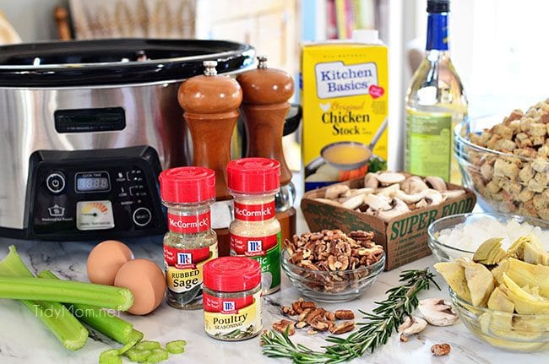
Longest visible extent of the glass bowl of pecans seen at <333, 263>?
8.8 cm
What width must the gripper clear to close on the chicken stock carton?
8.9 cm
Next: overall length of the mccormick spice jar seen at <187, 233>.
11.9 cm
